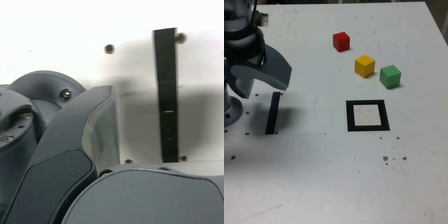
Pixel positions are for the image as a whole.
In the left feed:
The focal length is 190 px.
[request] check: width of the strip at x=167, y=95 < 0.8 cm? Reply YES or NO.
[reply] NO.
